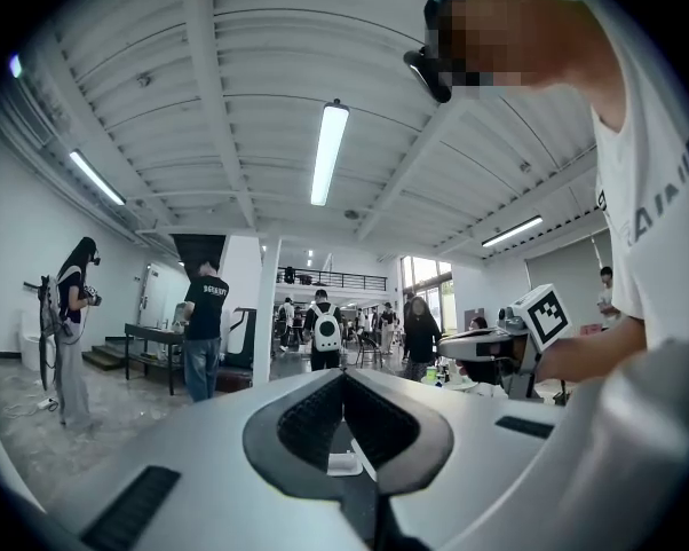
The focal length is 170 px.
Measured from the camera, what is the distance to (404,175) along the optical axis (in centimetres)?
167.1

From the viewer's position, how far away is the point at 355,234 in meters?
3.172

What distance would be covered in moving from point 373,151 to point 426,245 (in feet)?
8.325

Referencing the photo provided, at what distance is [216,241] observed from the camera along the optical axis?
286.1 centimetres

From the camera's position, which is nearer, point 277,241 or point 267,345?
point 267,345

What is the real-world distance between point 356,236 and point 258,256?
90.32 inches

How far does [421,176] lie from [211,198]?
300.2 centimetres

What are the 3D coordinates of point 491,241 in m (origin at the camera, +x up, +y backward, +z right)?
(0.620, -2.491, 2.568)

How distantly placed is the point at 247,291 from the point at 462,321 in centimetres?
569.0

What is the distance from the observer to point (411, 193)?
2.146 m

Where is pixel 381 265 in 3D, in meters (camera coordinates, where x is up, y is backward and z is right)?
(0.308, -5.054, 1.101)

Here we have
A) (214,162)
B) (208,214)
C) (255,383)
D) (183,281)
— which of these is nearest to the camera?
(214,162)

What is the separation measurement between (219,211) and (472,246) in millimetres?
5213

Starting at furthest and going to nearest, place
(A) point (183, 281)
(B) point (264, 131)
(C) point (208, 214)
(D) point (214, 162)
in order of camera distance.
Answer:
1. (A) point (183, 281)
2. (C) point (208, 214)
3. (D) point (214, 162)
4. (B) point (264, 131)

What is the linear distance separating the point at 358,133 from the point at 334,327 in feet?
6.978

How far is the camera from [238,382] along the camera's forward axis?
2.050 m

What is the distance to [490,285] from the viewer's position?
3816 millimetres

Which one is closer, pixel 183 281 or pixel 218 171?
pixel 218 171

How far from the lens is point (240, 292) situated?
3.071 meters

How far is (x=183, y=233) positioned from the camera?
2.562 meters

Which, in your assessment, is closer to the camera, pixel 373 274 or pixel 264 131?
pixel 264 131

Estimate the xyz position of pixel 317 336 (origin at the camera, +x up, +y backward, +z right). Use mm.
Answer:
(-738, -2007, -325)

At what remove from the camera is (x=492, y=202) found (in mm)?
2035
